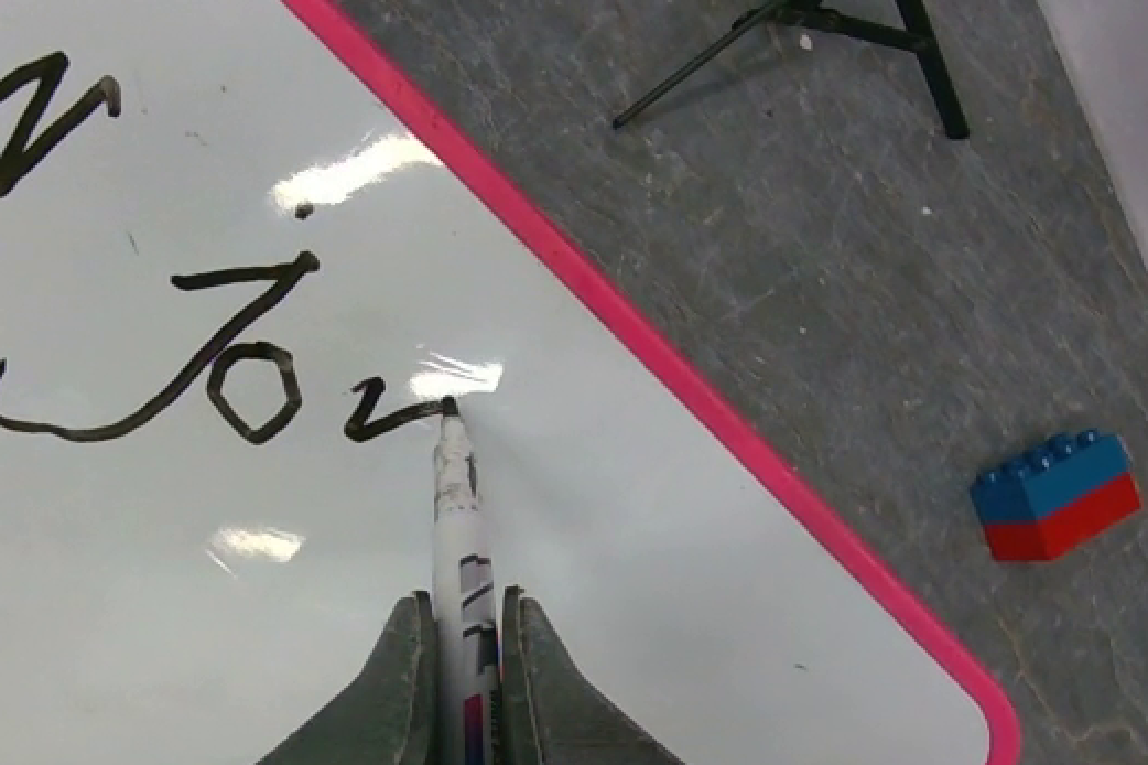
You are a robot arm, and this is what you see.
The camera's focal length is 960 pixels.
How do the marker and the blue-and-red toy brick compare, which is closer to the camera?
the marker
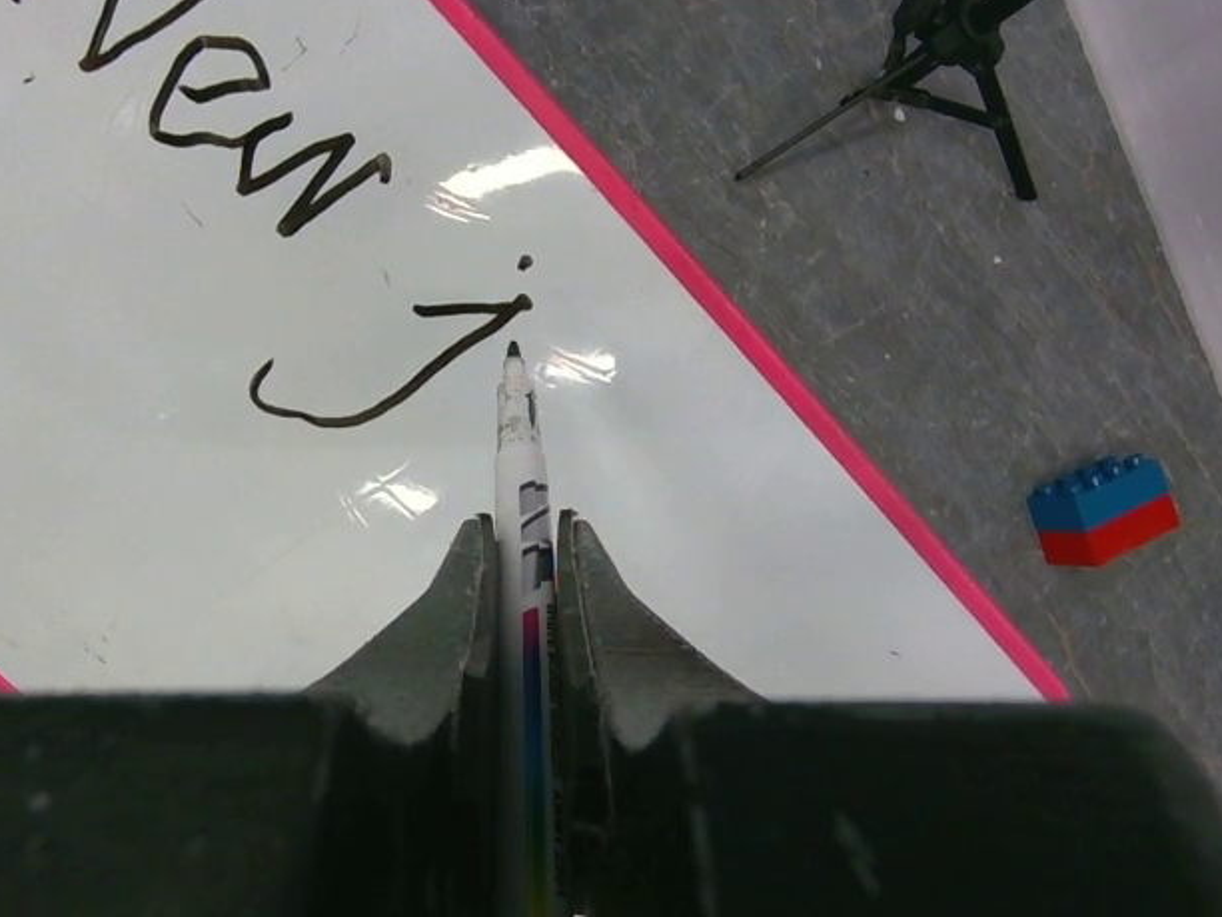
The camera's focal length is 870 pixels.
How do the whiteboard and the marker compare, which is closer to the camera?
the marker
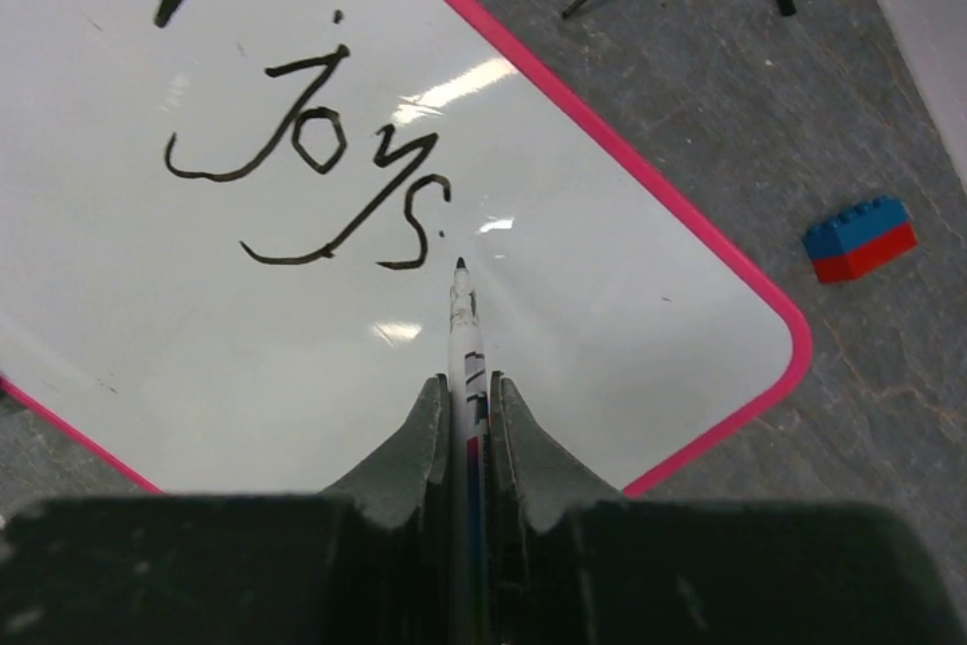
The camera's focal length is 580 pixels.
How do the marker at column 465, row 339 and the blue-and-red brick compare, which is closer to the camera?
the marker
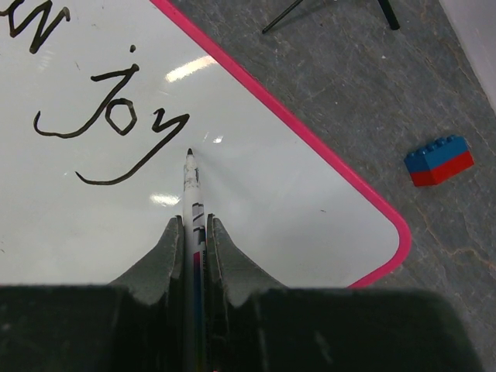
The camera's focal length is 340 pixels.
How do the blue-and-red brick and the marker at column 192, row 199 compare, which is closer to the camera?
the marker
